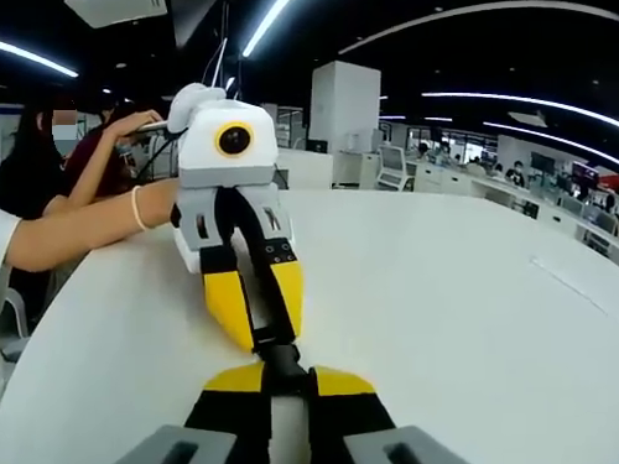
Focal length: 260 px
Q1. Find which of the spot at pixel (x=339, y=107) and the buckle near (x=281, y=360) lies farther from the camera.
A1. spot at pixel (x=339, y=107)

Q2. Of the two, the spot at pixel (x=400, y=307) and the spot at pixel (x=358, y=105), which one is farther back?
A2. spot at pixel (x=358, y=105)

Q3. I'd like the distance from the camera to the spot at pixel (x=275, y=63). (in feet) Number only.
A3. 15.7

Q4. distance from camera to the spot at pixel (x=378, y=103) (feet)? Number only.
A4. 15.6

